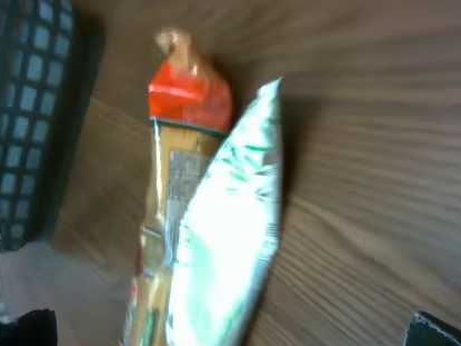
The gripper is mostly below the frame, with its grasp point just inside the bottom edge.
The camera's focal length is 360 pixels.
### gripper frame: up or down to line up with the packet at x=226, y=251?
down

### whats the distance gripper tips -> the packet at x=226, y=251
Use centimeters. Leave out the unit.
16.3

